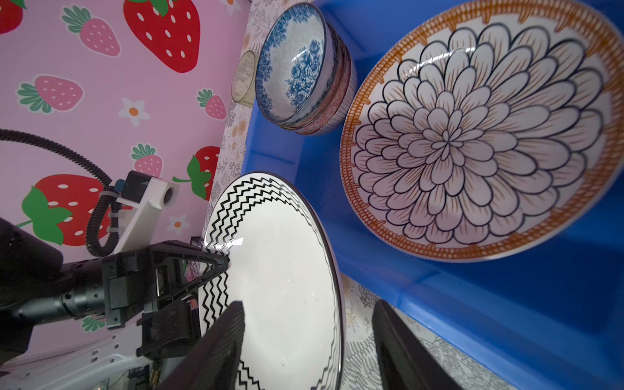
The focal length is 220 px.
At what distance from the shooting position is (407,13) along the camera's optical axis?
210mm

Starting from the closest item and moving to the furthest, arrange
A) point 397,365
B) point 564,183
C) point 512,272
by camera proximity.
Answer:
point 397,365 < point 564,183 < point 512,272

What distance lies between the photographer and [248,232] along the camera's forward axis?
0.251m

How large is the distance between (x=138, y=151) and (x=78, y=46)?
0.226m

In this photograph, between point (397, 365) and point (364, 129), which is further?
point (364, 129)

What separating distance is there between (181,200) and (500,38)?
0.754 metres

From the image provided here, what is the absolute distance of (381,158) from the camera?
0.251m

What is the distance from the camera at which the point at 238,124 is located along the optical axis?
0.578 meters

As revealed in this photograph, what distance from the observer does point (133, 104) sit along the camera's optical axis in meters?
0.548

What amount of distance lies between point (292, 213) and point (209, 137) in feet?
1.952

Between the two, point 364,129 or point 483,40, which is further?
point 364,129

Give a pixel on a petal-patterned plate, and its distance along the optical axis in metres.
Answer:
(473, 135), 0.191 metres

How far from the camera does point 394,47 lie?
0.730 ft

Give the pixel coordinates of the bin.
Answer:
(473,304)

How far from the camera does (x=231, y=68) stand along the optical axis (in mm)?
682

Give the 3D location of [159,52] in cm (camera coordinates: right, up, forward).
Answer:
(-38.1, 32.8, 55.7)

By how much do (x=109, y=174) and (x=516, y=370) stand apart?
0.754 metres

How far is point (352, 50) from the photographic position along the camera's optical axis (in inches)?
11.29

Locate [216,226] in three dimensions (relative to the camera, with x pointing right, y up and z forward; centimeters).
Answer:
(-10.6, -4.0, 25.3)
